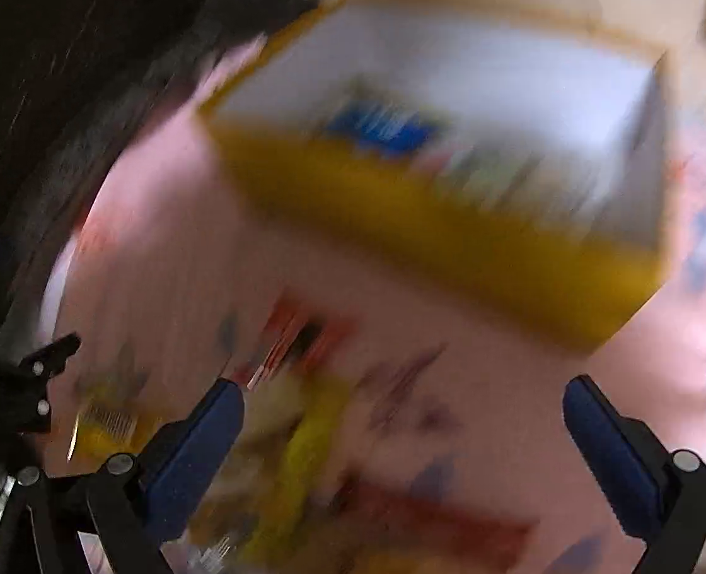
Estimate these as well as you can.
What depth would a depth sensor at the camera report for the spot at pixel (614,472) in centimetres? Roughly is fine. 7 cm
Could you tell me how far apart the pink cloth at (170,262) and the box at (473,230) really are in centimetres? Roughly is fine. 29 cm
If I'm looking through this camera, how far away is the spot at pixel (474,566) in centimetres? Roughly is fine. 19 cm
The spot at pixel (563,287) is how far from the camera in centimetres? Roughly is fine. 20 cm
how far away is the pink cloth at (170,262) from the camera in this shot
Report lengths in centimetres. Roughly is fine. 35 cm
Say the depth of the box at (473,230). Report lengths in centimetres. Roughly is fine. 20 cm
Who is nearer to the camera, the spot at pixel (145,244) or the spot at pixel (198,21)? the spot at pixel (145,244)
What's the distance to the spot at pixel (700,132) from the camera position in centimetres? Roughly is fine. 28 cm
